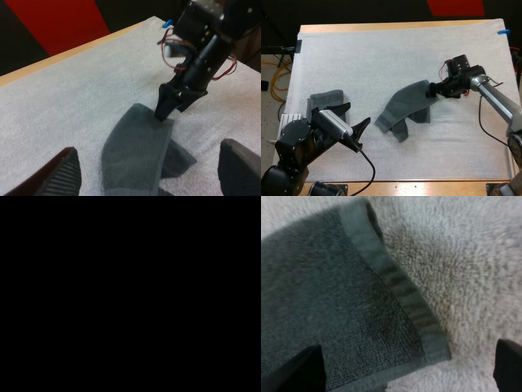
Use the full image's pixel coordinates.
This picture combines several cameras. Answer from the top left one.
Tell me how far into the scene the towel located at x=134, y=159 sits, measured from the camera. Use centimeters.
It's roughly 46.5 cm from the lens.
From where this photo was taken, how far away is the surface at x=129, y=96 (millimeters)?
565 mm from the camera.
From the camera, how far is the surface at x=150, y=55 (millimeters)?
Roughly 653 mm.
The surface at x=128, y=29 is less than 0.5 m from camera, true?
Nope.
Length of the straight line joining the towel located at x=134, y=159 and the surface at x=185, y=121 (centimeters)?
About 14.3 cm apart.
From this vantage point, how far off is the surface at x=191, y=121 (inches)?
Depth: 21.0 in.
